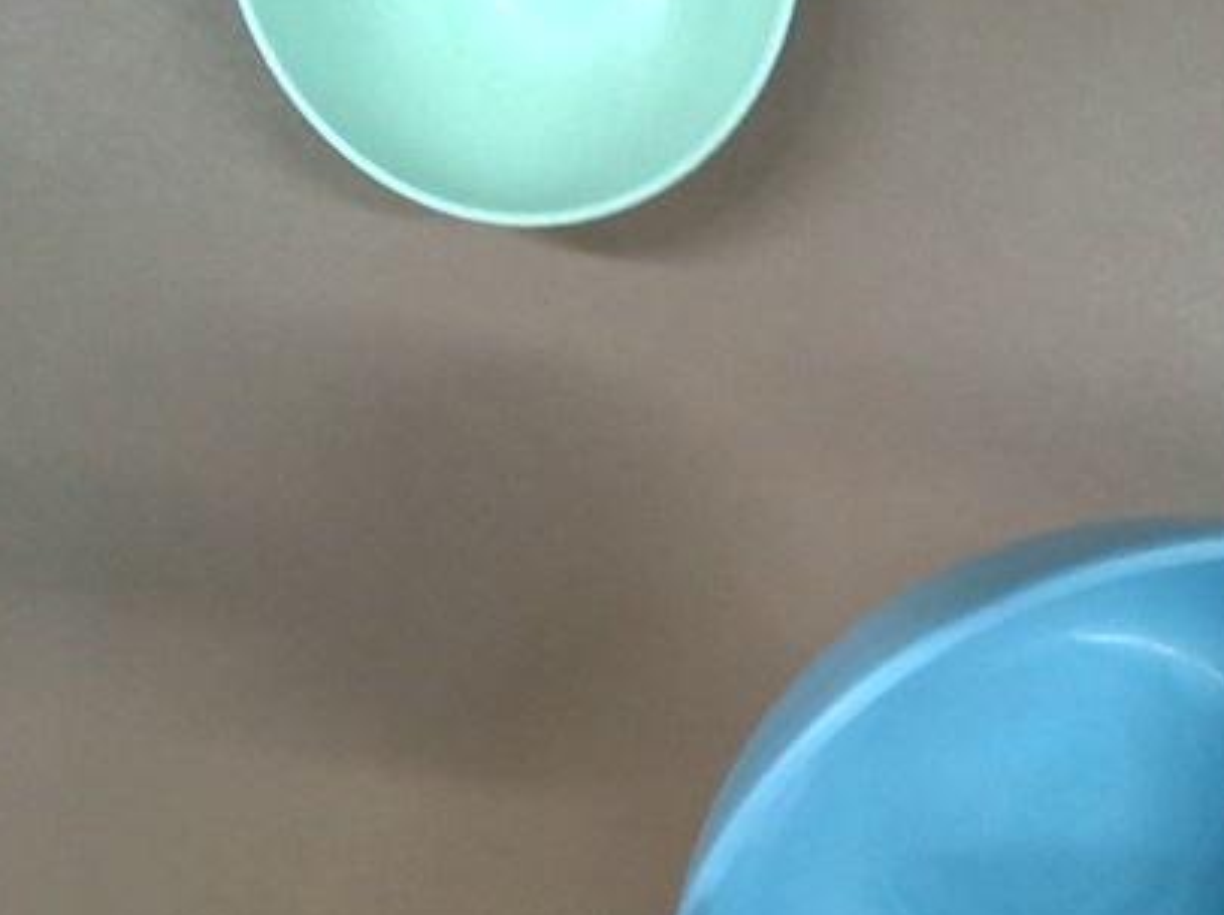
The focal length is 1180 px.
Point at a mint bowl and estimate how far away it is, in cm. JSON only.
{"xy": [509, 22], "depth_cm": 31.7}
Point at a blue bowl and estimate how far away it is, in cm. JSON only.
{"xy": [1222, 898], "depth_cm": 19.5}
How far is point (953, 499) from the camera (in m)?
0.38
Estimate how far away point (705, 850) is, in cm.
14.0
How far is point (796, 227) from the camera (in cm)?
34.7
